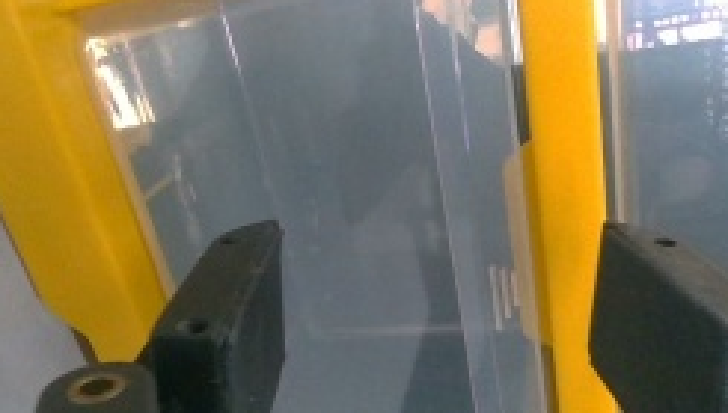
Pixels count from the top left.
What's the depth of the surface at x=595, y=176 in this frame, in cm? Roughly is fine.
11 cm
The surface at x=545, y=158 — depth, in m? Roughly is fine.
0.11 m
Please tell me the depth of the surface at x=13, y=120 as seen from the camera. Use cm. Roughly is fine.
12 cm
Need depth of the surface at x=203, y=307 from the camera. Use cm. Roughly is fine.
8 cm
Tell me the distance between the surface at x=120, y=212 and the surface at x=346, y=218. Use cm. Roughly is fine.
5 cm
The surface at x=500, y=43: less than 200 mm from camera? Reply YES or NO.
YES
